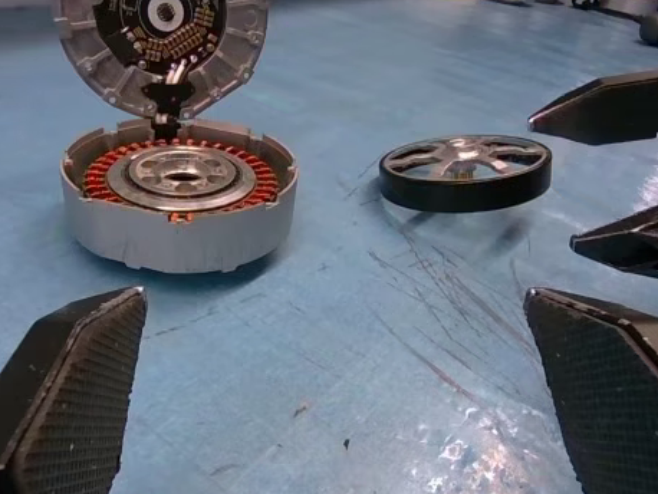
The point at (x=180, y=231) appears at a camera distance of 195 mm.
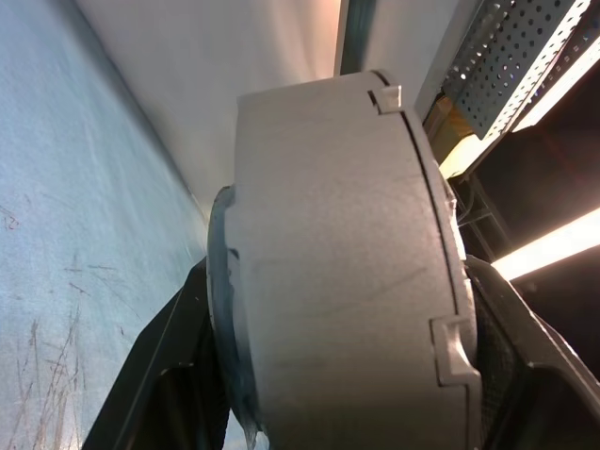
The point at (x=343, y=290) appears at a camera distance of 60 mm.
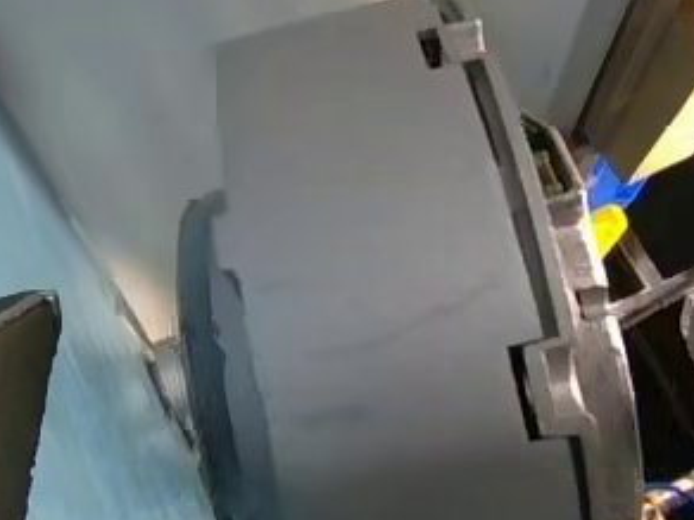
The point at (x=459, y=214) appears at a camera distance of 96 mm.
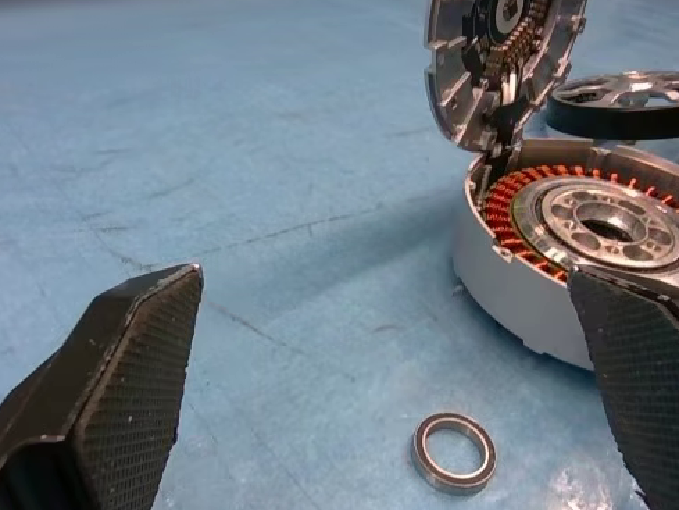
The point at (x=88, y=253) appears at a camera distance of 175 mm.
